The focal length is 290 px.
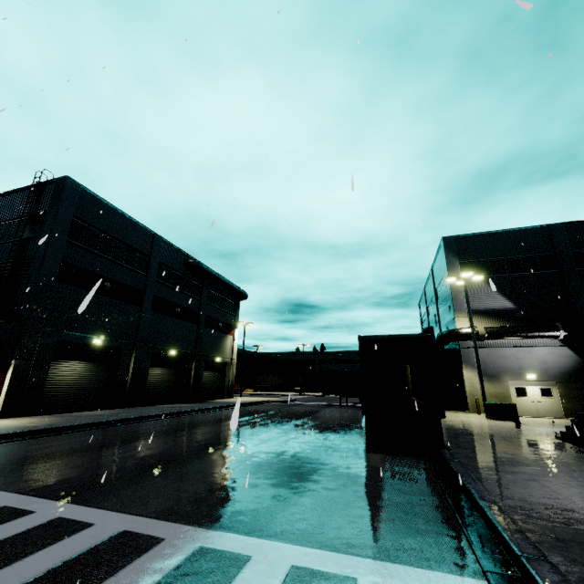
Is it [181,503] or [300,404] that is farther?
[300,404]

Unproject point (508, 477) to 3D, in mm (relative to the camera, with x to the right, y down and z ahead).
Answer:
(4949, 4240, 6668)

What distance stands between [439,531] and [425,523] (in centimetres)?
30

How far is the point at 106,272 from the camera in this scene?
21.8 metres

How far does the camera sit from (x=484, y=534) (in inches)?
177

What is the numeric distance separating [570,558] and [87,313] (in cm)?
2421

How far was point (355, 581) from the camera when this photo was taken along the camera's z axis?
349 cm

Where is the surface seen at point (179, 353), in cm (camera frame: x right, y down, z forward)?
(-1111, 607, 2878)

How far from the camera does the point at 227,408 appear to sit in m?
25.7

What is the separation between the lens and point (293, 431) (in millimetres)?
14414

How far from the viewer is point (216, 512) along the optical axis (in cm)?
530

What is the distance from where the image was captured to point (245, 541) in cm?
434

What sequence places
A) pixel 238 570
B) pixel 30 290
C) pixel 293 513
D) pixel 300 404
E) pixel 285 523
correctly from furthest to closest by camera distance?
pixel 300 404 > pixel 30 290 > pixel 293 513 > pixel 285 523 > pixel 238 570

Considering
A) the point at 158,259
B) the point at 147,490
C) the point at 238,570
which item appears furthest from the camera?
the point at 158,259

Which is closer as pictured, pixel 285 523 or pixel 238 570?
pixel 238 570

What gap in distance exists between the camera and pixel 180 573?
3598mm

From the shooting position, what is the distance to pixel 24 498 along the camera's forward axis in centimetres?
578

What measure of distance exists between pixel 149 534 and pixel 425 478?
636cm

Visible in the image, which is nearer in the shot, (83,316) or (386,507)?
(386,507)

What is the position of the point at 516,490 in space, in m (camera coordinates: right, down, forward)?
(4.49, 3.98, 5.86)

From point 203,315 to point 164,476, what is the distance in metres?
26.4

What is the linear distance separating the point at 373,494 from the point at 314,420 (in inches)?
517

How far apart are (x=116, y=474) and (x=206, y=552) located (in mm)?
4782
